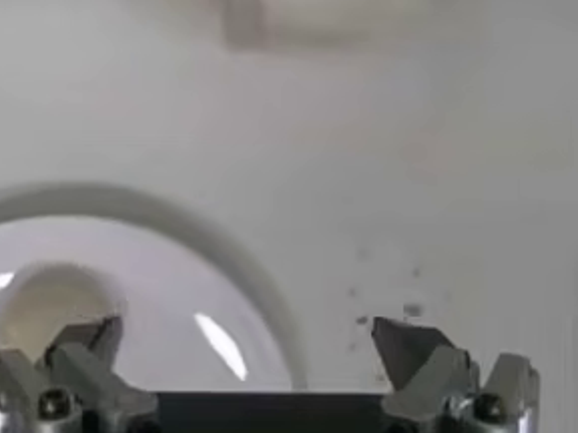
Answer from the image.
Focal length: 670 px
What depth would a depth sensor at the camera report for point (57,423)? Use a full sentence.
Answer: The camera sees point (57,423) at a depth of 0.141 m.
What's the range from the camera to point (281,237)? Use a full sentence.
Answer: Point (281,237) sits 0.486 m from the camera.
Now determine: point (213,81) or point (458,429), which is farther from the camera? Use a full sentence.
Answer: Of point (213,81) and point (458,429), the one sitting further away is point (213,81).
What depth would a depth sensor at the camera report for point (330,345)? Use a full sentence.
Answer: As far as I can tell, point (330,345) is 0.492 m from the camera.
